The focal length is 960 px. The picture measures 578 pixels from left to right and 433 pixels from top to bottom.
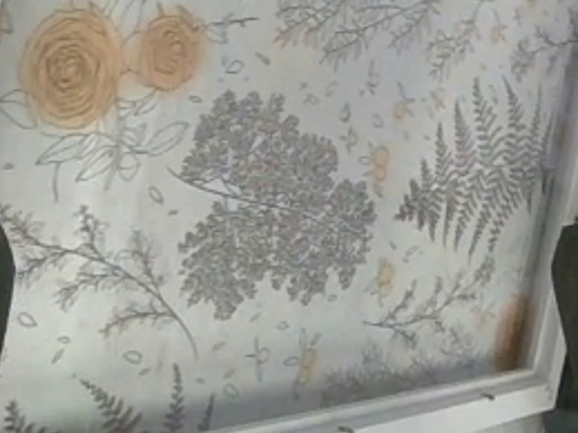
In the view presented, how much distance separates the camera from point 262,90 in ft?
1.22

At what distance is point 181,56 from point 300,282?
0.407ft

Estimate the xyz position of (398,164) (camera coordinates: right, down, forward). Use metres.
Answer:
(0.052, -0.026, 0.455)

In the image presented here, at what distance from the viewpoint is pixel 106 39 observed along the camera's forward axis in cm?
30.9

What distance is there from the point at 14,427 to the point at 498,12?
0.32m

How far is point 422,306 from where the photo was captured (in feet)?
1.64

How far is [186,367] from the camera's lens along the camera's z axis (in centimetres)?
37.6

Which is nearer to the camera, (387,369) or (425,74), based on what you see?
(425,74)

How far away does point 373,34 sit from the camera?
0.42 meters

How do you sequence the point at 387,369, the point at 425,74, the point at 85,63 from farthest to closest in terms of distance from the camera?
the point at 387,369
the point at 425,74
the point at 85,63

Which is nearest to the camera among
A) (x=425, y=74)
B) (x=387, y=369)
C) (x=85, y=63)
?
(x=85, y=63)

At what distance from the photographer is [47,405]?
328 mm

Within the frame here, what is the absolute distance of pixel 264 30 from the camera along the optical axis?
1.198 feet

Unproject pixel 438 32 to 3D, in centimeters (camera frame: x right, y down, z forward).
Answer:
(7.2, -8.9, 45.5)

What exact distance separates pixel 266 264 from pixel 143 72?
10.7 cm

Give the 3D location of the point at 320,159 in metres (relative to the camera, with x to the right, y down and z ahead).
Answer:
(0.013, -0.025, 0.409)

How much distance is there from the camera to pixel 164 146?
0.34 m

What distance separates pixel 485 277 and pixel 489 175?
61 mm

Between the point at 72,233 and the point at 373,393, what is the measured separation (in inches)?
8.38

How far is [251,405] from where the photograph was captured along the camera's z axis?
0.41 meters

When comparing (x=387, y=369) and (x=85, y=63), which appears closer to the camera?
(x=85, y=63)

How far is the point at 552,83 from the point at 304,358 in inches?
9.44
